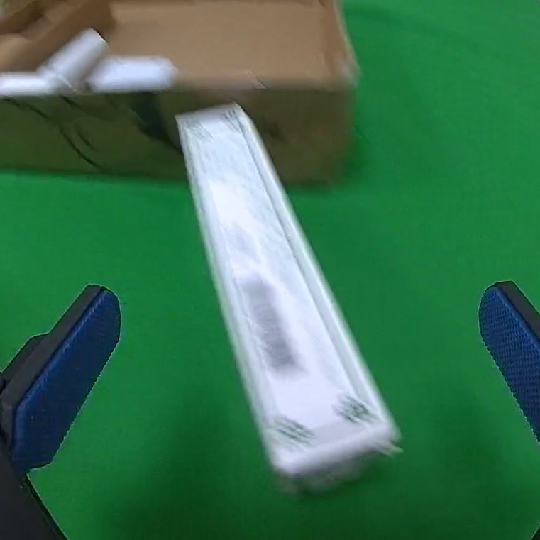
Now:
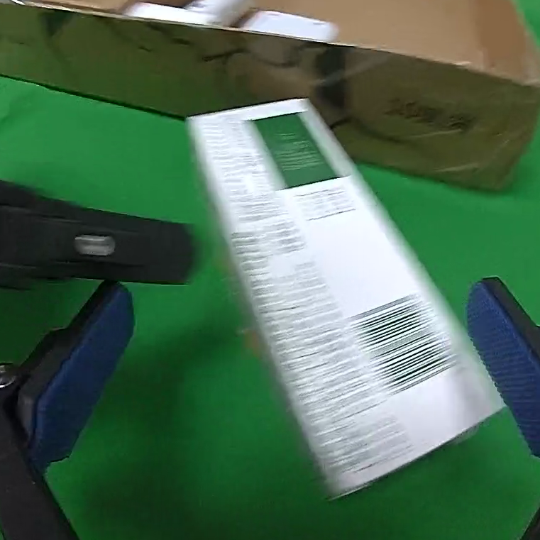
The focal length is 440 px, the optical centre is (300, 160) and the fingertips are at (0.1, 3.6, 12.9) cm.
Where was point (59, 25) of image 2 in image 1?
out of view
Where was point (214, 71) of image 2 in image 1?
[60, 129]
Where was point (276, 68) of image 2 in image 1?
[105, 120]
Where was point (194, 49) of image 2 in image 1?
[40, 113]
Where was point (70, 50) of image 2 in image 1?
out of view
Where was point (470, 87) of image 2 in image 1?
[267, 102]
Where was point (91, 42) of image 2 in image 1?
out of view
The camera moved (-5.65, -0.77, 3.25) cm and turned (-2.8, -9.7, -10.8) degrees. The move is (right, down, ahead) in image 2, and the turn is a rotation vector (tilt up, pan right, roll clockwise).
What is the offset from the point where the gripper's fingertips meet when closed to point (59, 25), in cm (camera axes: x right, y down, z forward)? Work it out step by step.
Match in image 1: out of view, so can't triangulate
Depth ≈ 24.4 cm
Right of the camera ≈ -15.7 cm
Down from the camera ≈ -8.8 cm
From the fingertips = (right, down, depth) - fingertips = (-15.7, -8.8, 24.4) - (0.1, 3.6, 12.9) = (-15.8, -12.4, 11.5) cm
Is that point where the fingertips would close? no
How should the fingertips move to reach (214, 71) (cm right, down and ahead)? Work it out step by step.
Match in image 1: (60, 129)
Lens distortion: too large to triangulate
Depth ≈ 25.3 cm
Right of the camera ≈ -5.1 cm
Down from the camera ≈ -5.3 cm
From the fingertips = (right, down, depth) - fingertips = (-5.1, -5.3, 25.3) - (0.1, 3.6, 12.9) = (-5.2, -8.9, 12.4) cm
Is that point where the fingertips would close? no
